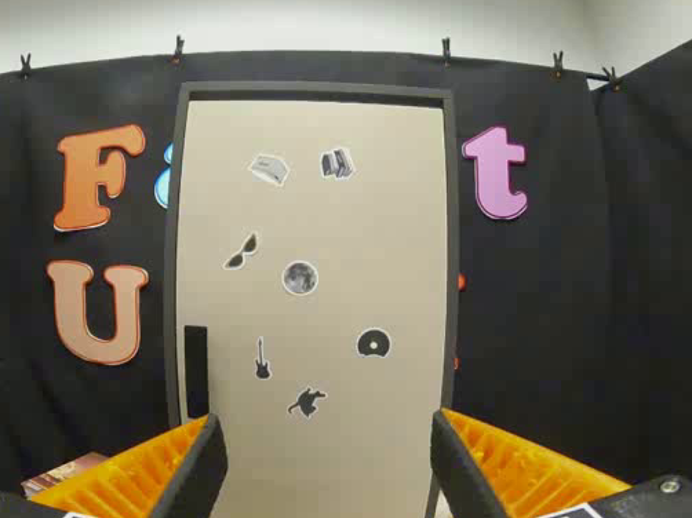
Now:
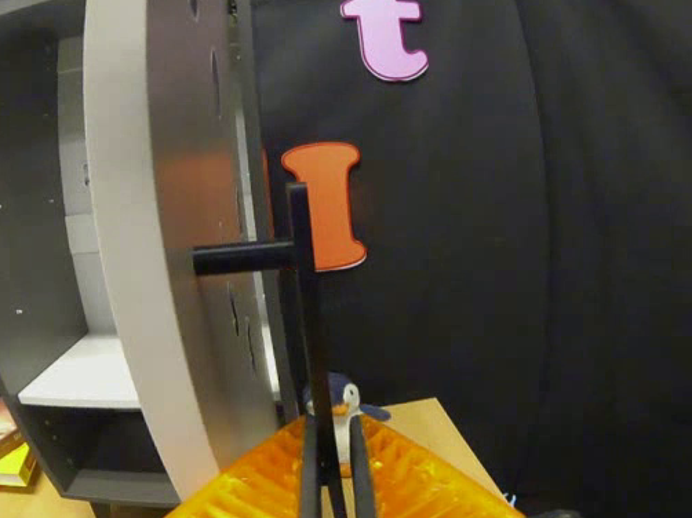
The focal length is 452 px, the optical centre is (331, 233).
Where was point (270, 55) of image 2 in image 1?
hidden
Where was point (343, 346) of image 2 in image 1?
hidden
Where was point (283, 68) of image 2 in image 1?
hidden
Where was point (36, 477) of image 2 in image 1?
out of view
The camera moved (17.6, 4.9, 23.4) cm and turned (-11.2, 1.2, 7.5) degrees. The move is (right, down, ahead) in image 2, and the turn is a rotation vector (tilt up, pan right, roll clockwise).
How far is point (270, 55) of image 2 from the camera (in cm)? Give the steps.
Match in image 1: hidden, so can't triangulate
Depth by eye ~ 84.4 cm
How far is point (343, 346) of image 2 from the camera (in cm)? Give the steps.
Match in image 1: hidden, so can't triangulate
Depth by eye ~ 89.9 cm
